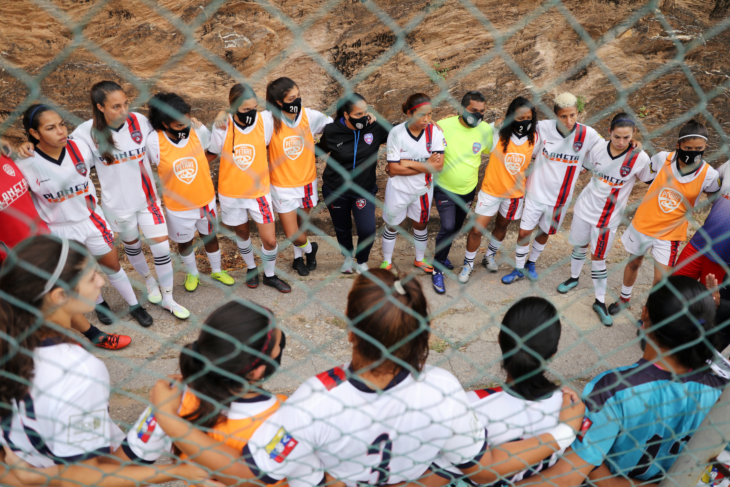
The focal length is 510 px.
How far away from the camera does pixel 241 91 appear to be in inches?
121

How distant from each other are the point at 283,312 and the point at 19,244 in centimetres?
224

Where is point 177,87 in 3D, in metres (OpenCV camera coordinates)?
(-1.44, -1.19, 3.88)

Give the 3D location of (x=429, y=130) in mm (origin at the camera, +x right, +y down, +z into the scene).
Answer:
(455, -802, 3590)

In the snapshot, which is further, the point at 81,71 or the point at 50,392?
the point at 81,71

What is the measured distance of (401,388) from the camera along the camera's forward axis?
1449mm

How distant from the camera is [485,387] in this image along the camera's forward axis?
304cm

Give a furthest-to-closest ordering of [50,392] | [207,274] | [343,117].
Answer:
1. [207,274]
2. [343,117]
3. [50,392]

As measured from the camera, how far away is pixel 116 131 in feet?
9.84

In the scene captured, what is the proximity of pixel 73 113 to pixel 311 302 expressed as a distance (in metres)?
2.22

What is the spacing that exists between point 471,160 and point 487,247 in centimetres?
107

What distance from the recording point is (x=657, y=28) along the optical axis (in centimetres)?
429

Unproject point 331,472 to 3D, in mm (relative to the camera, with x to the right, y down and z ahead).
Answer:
(-101, 690, 1523)

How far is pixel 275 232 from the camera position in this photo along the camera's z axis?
14.5 feet

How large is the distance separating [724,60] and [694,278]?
2953mm

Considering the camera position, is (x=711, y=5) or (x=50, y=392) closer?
(x=50, y=392)

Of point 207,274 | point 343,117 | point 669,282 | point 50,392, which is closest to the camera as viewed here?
point 50,392

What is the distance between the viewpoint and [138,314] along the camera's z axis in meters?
3.43

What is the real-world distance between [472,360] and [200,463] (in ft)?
7.12

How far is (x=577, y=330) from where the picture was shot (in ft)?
8.95

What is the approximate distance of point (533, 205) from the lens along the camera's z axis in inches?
155

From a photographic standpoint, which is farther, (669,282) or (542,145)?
(542,145)

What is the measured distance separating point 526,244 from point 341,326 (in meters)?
1.69
